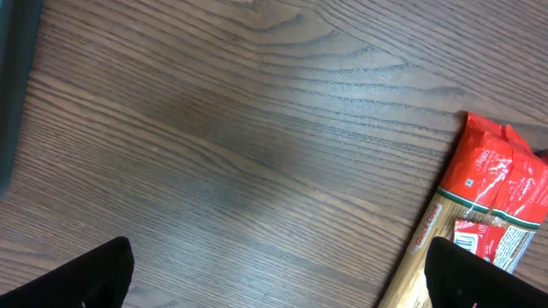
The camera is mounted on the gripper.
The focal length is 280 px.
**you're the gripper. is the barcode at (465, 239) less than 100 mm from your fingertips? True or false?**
false

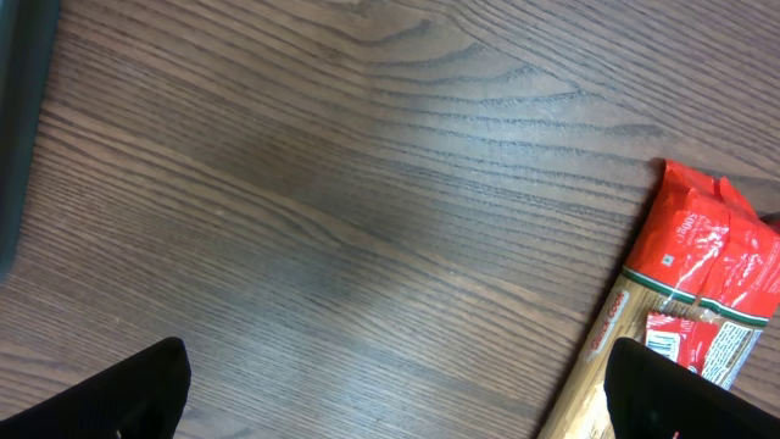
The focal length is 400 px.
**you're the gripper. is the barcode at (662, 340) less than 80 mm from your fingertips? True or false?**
false

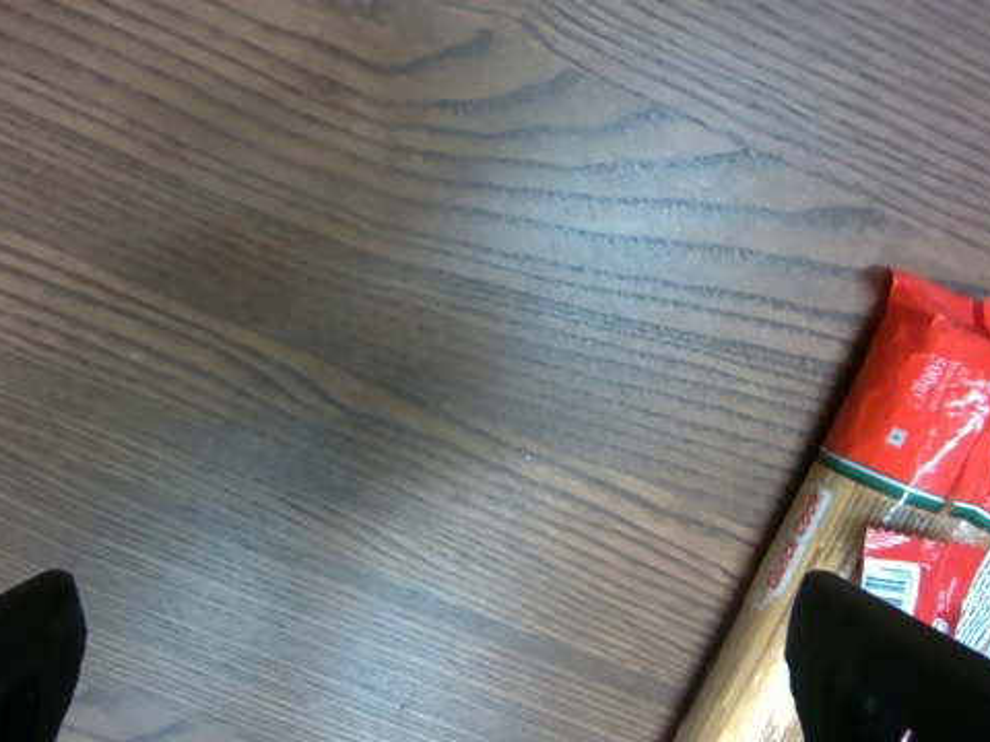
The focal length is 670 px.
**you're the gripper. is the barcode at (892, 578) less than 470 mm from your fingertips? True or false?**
true

